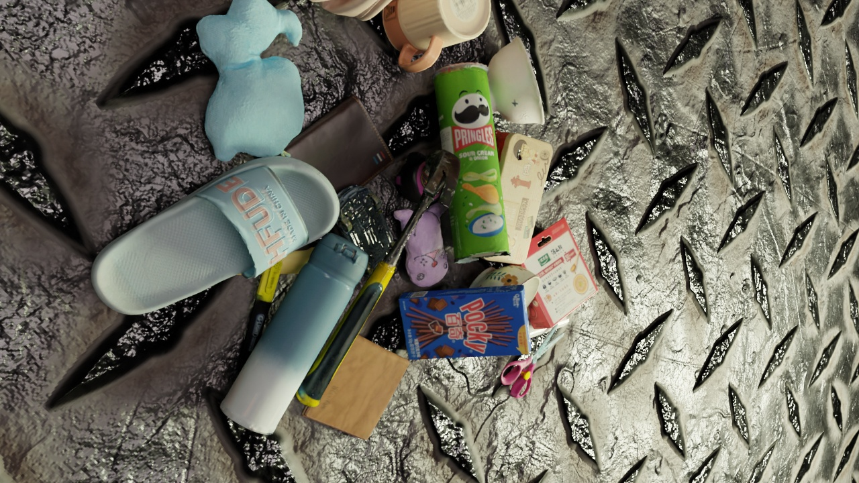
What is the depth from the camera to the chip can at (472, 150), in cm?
75.6
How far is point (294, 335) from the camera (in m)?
0.628
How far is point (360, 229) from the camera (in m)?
0.710
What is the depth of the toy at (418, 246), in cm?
78.2
